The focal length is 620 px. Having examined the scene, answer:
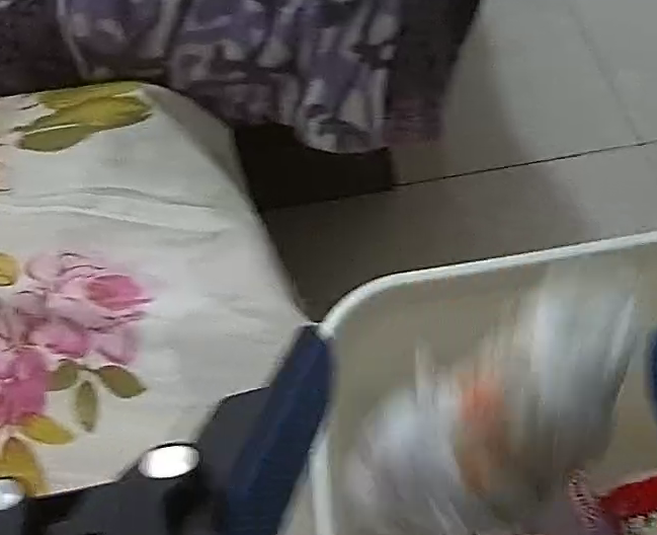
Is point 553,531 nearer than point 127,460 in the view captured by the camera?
No

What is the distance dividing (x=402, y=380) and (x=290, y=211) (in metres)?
0.40

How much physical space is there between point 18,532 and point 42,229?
326mm

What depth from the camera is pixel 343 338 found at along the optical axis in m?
0.28

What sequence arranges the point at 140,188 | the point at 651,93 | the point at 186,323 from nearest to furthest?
the point at 186,323
the point at 140,188
the point at 651,93

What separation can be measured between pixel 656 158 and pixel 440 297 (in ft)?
1.52

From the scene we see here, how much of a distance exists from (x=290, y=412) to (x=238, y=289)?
0.23m

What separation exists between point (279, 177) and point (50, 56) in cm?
26.9

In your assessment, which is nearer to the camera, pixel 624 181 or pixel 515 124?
pixel 624 181

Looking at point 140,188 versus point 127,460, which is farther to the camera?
point 140,188

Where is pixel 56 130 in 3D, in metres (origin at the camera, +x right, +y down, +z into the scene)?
(-0.204, -0.090, 0.419)

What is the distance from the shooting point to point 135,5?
1.433 feet

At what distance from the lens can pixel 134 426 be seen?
277mm

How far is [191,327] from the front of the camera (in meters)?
0.30

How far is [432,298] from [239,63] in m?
0.27

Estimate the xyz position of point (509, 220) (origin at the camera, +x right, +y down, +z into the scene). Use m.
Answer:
(0.182, -0.047, 0.610)

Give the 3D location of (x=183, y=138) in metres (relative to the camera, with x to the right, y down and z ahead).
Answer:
(-0.104, -0.086, 0.426)

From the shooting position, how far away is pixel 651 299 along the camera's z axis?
0.916 ft

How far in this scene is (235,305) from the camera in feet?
1.01

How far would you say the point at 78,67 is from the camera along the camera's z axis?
47.2 cm

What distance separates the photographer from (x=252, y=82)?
465mm

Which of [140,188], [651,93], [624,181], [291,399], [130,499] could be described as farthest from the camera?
[651,93]

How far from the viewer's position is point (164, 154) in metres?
0.41
